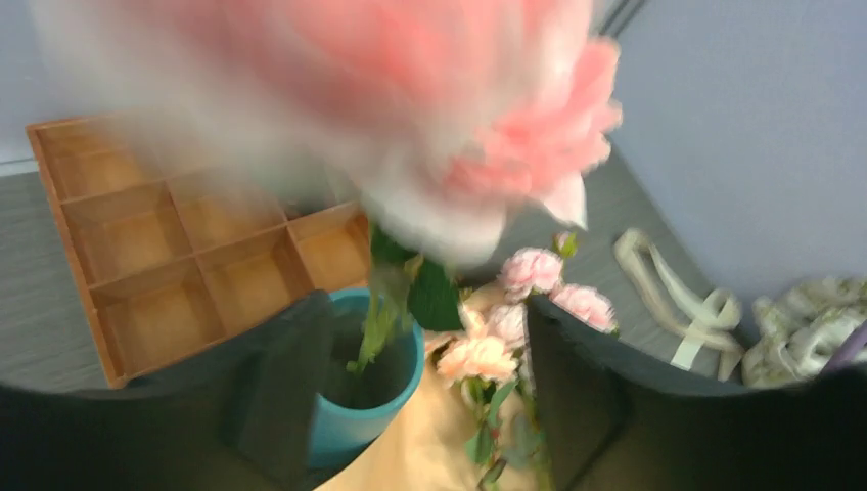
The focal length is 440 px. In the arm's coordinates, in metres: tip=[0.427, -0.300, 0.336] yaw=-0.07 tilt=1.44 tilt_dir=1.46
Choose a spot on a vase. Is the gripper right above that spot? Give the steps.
Vase: pixel (348, 427)
Spot straight below the gripper: (322, 439)
Gap right in the picture ≈ -0.006 m (measured parallel to the ground, though from here the point appears right of the landing spot)
Gap up in the picture ≈ -0.021 m (measured parallel to the ground, though from here the point appears above the landing spot)
Picture right, in the arm's axes = (cos(yaw), sin(yaw)) = (cos(-0.07), sin(-0.07)) = (0.998, -0.070)
Picture up, in the arm's axes = (-sin(yaw), cos(yaw)) = (0.070, 0.998)
Move = gap right * picture right + gap up * picture up = -0.006 * (0.998, -0.070) + (-0.021) * (0.070, 0.998) = (-0.007, -0.021) m
New position = tip + move = (0.427, -0.300) + (-0.007, -0.021) = (0.420, -0.321) m
Length of the move = sqrt((-0.007)^2 + (-0.021)^2) = 0.022 m
Lined up (within 0.02 m)? 0.022 >= 0.02, so no
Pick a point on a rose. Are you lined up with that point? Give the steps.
Rose: pixel (579, 299)
Spot straight below the gripper: (322, 439)
Gap right in the picture ≈ 0.219 m
Gap up in the picture ≈ 0.123 m
Picture right, in the arm's axes = (cos(yaw), sin(yaw)) = (cos(-0.07), sin(-0.07)) = (0.998, -0.070)
Picture up, in the arm's axes = (-sin(yaw), cos(yaw)) = (0.070, 0.998)
Move = gap right * picture right + gap up * picture up = 0.219 * (0.998, -0.070) + 0.123 * (0.070, 0.998) = (0.227, 0.107) m
New position = tip + move = (0.427, -0.300) + (0.227, 0.107) = (0.654, -0.193) m
Length of the move = sqrt(0.227^2 + 0.107^2) = 0.251 m
Lined up (within 0.02 m)? 0.251 >= 0.02, so no
